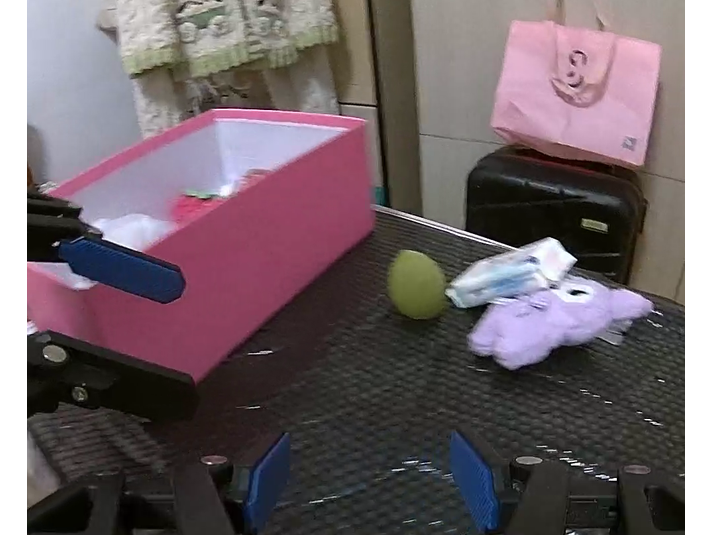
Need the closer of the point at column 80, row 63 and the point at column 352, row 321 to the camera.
The nearer one is the point at column 352, row 321.
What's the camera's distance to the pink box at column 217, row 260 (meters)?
It's roughly 0.316 m from the lens.
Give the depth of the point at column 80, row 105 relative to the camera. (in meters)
Around 1.421 m.
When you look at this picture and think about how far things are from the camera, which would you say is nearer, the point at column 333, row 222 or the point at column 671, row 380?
Pretty sure it's the point at column 671, row 380.
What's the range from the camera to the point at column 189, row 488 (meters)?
The depth is 0.082 m.
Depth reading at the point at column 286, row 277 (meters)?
0.386 m.
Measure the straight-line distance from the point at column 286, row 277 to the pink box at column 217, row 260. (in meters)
It's about 0.080 m.
